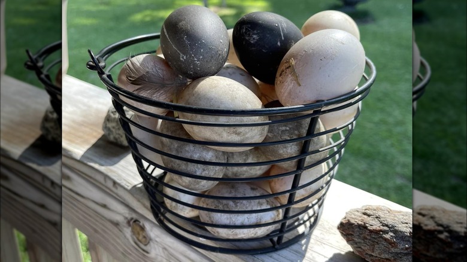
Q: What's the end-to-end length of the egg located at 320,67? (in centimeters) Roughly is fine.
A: roughly 7 cm
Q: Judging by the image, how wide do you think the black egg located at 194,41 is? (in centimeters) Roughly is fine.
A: roughly 5 cm
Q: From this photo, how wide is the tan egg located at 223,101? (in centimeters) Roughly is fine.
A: roughly 5 cm
